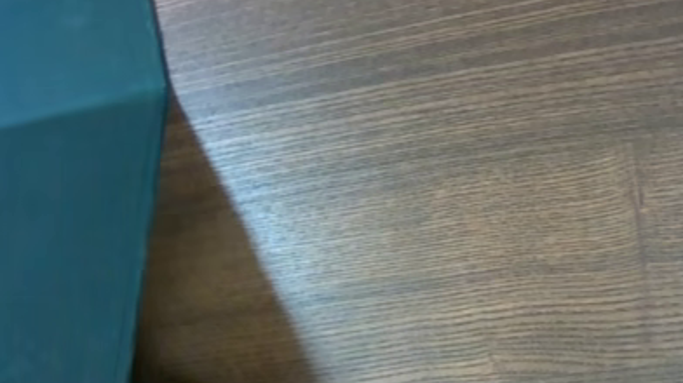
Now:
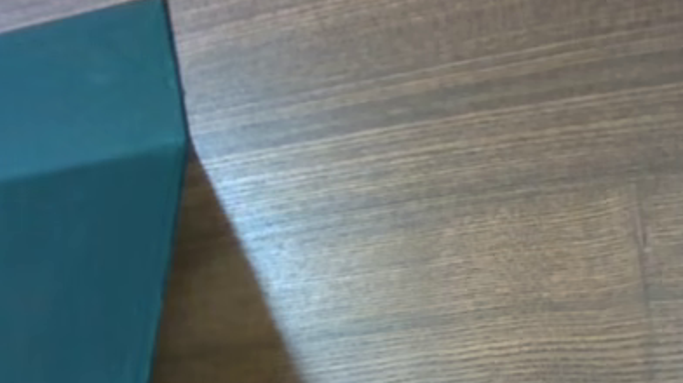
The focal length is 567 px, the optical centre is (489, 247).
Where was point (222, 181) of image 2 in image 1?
[206, 143]
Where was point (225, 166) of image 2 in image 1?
[209, 127]
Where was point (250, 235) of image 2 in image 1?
[236, 199]
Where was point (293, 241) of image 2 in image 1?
[281, 204]
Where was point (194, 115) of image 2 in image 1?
[175, 73]
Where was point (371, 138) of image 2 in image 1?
[360, 97]
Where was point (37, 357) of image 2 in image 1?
[20, 323]
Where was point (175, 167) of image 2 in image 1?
[157, 129]
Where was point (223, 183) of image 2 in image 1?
[208, 145]
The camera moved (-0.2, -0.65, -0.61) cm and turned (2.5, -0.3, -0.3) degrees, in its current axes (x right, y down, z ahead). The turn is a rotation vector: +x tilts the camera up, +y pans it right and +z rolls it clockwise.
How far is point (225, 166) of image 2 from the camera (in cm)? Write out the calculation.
In image 1: (209, 127)
Lens distortion: small
With the camera's turn undone = (209, 127) rotated by (-2.5, 0.3, 0.3) degrees = (216, 151)
Disparity in y = 151 - 166 = -15 px
Pixels from centre = 151 - 247 = -96 px
Depth = (focal length * move down - pixels from centre * move ahead) / disparity = (567 * (-0.65) - (-96) * (-0.61)) / (-15) = (-368.55 - 58.56) / (-15) = -427.11 / (-15) = 28.5 cm
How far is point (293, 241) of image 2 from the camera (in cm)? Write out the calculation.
In image 1: (281, 204)
Lens distortion: small
With the camera's turn undone = (281, 204) rotated by (-2.5, 0.3, 0.3) degrees = (285, 228)
Disparity in y = 228 - 241 = -13 px
Pixels from centre = 228 - 247 = -19 px
Depth = (focal length * move down - pixels from centre * move ahead) / disparity = (567 * (-0.65) - (-19) * (-0.61)) / (-13) = (-368.55 - 11.59) / (-13) = -380.14 / (-13) = 29.2 cm
